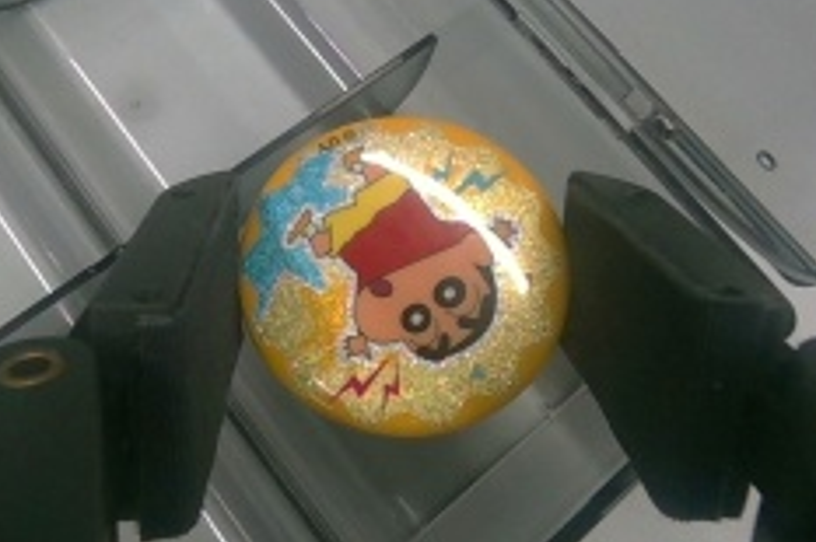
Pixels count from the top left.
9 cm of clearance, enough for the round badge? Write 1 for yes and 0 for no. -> 1
